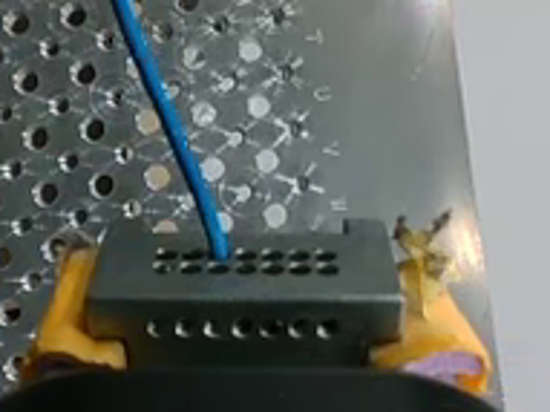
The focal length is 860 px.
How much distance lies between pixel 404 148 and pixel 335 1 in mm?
59

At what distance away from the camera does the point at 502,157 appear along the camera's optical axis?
33.0 cm

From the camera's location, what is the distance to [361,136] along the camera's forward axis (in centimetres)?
32.1

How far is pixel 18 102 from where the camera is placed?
310 millimetres

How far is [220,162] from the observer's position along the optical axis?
0.32m

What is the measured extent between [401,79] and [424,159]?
0.101 feet

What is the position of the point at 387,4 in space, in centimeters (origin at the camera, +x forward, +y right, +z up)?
(32.3, 4.1, 7.4)

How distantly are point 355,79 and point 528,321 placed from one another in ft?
0.37

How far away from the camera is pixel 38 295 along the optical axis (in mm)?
310

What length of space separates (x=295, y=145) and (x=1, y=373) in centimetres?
13.5

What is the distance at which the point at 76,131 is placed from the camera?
31.1 cm

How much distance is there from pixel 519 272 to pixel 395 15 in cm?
10.7

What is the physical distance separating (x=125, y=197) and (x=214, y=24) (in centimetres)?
7.1

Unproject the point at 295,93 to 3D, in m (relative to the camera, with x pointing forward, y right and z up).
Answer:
(0.319, 0.007, 0.041)

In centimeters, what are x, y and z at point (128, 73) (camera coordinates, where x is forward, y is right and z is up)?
(31.1, -5.3, 4.7)

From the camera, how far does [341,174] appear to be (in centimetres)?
32.0

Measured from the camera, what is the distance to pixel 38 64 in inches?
12.17

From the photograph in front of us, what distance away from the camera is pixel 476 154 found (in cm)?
32.9
